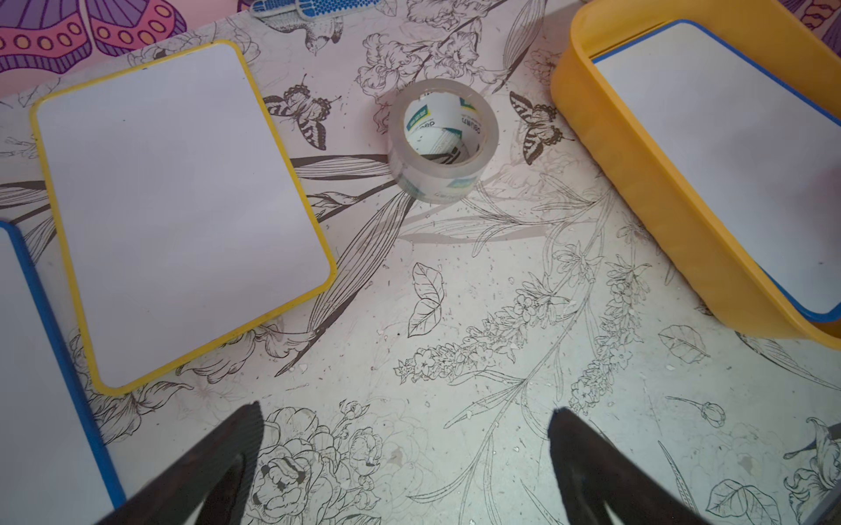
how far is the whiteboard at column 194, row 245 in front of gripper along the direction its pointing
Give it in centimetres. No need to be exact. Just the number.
19
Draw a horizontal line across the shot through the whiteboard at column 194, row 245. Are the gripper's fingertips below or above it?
below
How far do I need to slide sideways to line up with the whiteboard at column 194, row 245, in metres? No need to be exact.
left: 0.20
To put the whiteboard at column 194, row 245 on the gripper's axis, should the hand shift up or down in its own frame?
down
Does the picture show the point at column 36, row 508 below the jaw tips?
yes
